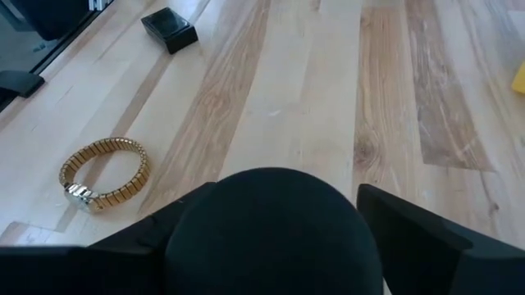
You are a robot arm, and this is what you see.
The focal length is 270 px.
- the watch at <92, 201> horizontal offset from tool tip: Left: 11.7 centimeters
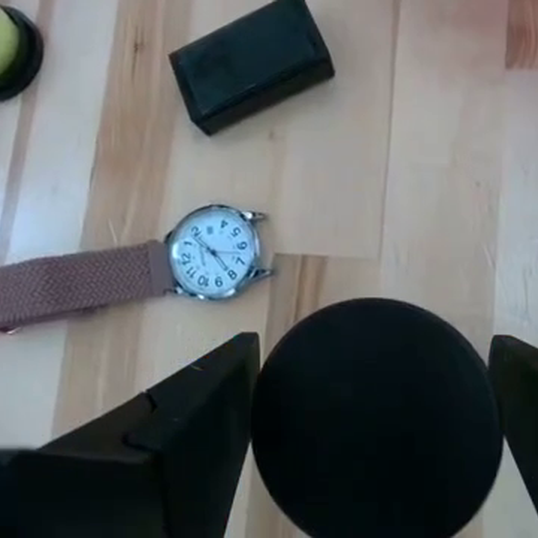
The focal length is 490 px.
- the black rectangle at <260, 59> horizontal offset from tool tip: Left: 3.9 centimeters
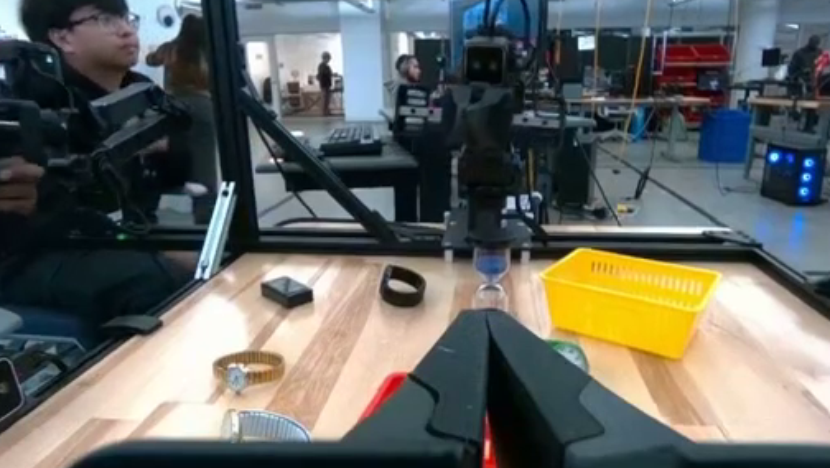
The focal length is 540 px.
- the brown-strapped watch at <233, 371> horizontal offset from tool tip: Left: 17.8 centimeters
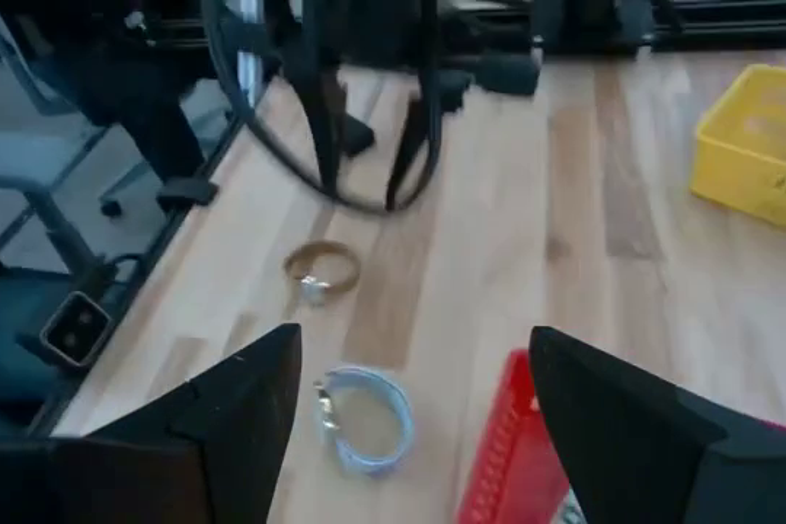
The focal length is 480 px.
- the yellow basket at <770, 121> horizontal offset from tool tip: Right: 31.4 centimeters
